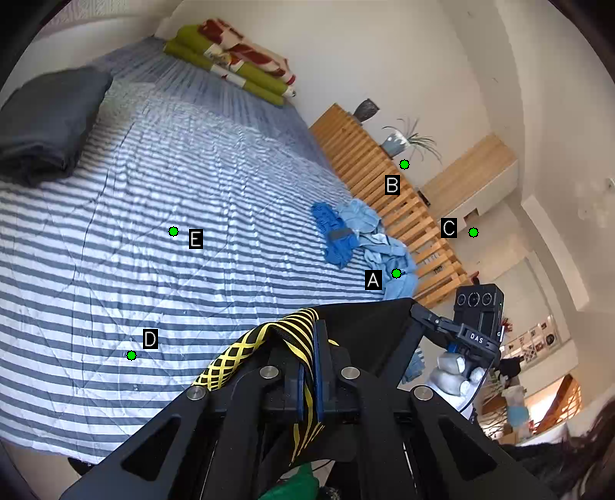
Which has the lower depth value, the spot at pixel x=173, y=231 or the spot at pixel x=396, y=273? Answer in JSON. {"estimate": "spot at pixel x=173, y=231"}
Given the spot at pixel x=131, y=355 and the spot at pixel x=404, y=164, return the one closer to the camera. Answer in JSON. {"estimate": "spot at pixel x=131, y=355"}
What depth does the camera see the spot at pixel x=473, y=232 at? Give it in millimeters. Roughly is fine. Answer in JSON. {"estimate_mm": 3736}
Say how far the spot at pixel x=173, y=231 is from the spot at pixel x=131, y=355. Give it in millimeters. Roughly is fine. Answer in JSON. {"estimate_mm": 242}
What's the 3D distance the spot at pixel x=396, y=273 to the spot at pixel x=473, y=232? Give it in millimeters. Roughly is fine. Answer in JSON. {"estimate_mm": 4108}
